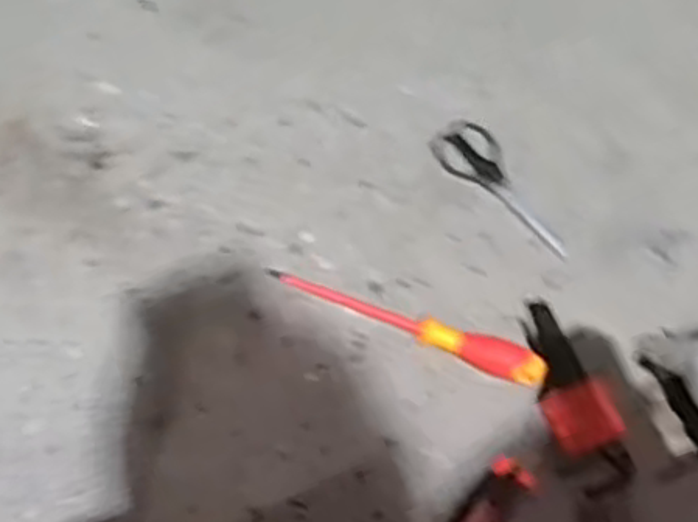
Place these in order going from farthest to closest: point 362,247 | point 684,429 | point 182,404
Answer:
1. point 362,247
2. point 182,404
3. point 684,429

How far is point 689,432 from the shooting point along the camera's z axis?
649 mm

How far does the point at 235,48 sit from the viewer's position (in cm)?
96.2

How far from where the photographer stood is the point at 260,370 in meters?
0.847

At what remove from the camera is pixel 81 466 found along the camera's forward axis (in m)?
0.779

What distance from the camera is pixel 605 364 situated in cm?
89.8

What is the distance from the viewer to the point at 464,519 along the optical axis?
82.7cm

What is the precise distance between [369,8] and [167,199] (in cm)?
31.3

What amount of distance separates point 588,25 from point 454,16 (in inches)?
5.33

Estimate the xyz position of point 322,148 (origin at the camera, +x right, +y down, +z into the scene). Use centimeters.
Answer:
(-2.9, -11.2, 93.3)

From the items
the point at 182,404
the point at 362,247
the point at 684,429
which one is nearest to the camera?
the point at 684,429

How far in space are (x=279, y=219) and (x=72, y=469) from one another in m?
0.300

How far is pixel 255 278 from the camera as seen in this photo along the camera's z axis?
0.872 meters

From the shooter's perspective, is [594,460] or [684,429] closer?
[684,429]

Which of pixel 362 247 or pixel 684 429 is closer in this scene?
pixel 684 429

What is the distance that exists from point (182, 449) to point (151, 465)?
1.19 inches

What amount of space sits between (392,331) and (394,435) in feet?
0.304

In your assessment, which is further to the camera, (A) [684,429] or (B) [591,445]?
(B) [591,445]

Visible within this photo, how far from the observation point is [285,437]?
835 mm

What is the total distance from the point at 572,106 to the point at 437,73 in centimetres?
13.8

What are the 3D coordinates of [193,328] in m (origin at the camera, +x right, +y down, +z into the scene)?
(-0.144, 0.062, 0.847)

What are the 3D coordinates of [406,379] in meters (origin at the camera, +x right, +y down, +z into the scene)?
(0.047, 0.106, 0.859)

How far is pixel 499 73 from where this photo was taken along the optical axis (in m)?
0.994
